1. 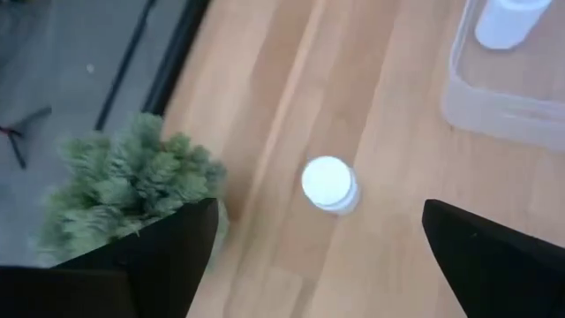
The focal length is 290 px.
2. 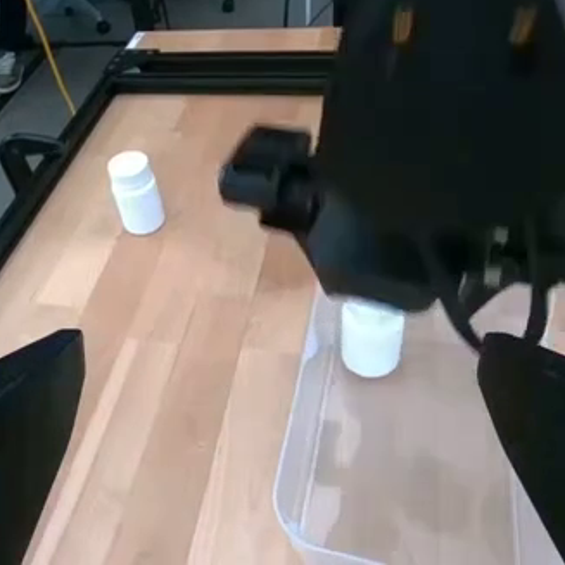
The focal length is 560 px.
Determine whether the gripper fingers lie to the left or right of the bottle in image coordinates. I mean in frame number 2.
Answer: Right
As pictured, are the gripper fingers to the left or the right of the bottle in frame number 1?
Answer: Left
